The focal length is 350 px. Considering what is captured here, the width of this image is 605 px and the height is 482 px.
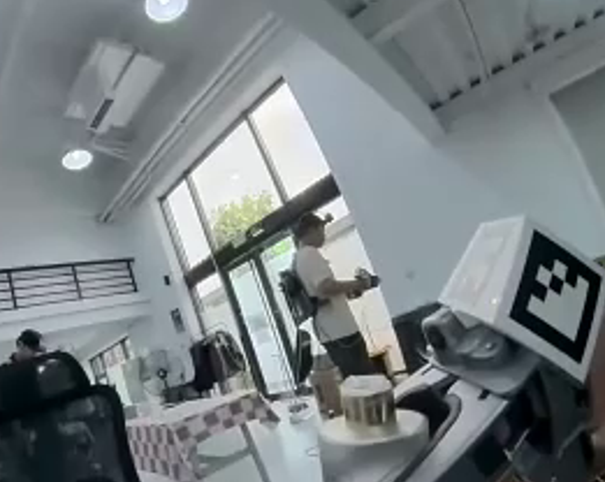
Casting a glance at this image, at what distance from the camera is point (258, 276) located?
535.1 cm

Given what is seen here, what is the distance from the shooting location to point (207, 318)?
5.772 meters

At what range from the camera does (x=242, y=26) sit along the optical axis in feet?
15.310

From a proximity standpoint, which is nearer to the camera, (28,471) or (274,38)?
(28,471)

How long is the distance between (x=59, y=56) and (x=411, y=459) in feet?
19.649

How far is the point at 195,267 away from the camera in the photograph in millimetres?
5850

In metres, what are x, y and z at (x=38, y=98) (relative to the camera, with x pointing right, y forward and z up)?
(-3.909, 4.540, 2.533)

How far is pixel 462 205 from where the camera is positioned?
384.4cm

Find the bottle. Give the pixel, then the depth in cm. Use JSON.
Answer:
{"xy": [378, 434], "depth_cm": 18.1}

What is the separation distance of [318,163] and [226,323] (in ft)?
9.374

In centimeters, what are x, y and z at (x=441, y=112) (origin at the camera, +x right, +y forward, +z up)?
(151.6, 394.3, 139.6)

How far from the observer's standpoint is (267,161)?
535.7 centimetres

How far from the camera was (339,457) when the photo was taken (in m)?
0.182

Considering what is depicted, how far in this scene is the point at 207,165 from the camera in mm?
6001

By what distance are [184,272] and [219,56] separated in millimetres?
3534

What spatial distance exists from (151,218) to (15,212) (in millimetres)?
2645

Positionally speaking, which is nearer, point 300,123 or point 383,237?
point 383,237

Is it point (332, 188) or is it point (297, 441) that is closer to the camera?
point (297, 441)
